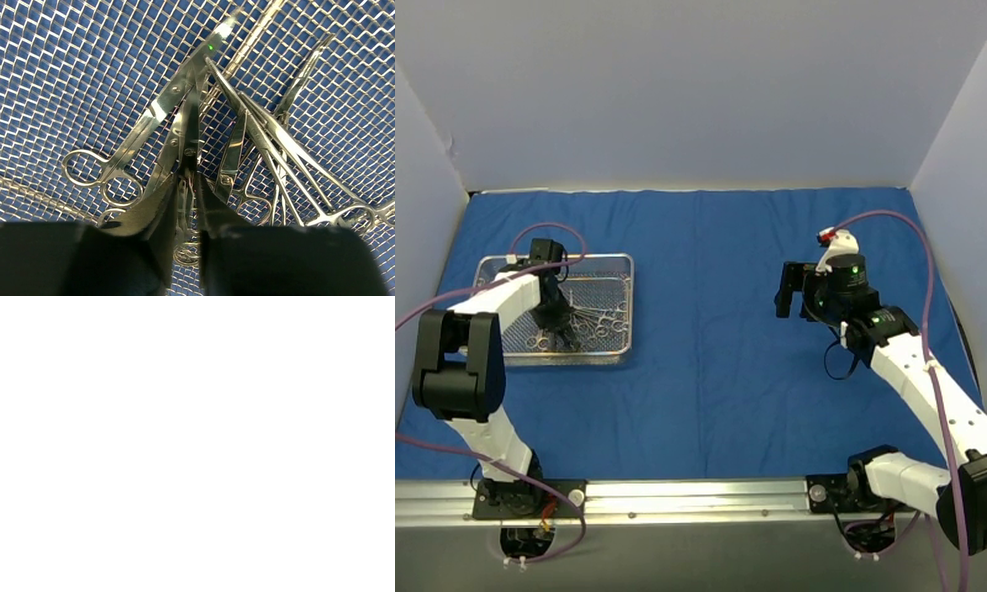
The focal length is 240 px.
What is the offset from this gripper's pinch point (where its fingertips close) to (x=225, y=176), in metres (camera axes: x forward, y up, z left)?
(0.000, 0.002, -0.023)

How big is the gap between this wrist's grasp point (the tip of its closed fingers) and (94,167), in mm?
59

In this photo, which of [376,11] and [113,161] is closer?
[376,11]

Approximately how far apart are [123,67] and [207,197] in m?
0.078

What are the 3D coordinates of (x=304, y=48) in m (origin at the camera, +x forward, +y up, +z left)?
(0.120, 0.051, -0.054)

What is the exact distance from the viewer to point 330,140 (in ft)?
0.470

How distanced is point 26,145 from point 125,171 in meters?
0.061

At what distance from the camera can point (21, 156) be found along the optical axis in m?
0.148

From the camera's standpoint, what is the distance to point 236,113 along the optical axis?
0.133 meters

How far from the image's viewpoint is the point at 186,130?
0.135m

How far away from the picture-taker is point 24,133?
141mm

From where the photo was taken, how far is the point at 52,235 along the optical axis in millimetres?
32

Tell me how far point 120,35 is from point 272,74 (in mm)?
78

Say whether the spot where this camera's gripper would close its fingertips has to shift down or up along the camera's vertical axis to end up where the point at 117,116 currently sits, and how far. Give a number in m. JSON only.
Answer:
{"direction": "up", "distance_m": 0.036}

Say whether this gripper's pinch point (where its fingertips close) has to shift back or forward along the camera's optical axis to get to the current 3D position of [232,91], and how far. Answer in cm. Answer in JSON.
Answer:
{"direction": "back", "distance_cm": 2.4}

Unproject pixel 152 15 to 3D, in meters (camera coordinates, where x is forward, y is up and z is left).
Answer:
(0.113, 0.064, 0.020)

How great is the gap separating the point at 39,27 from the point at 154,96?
2.45 inches

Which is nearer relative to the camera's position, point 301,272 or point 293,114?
point 301,272

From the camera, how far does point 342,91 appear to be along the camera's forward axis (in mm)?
130

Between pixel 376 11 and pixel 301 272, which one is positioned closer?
pixel 301 272

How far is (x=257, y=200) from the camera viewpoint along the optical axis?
0.165m

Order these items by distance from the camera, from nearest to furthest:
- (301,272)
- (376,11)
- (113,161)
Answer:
1. (301,272)
2. (376,11)
3. (113,161)

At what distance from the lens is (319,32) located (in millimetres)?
117

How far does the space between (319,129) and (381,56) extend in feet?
0.150

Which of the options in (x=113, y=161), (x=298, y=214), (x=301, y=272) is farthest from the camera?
(x=298, y=214)

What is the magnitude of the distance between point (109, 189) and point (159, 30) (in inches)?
4.03

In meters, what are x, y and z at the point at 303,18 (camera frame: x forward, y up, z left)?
(0.114, 0.063, -0.051)
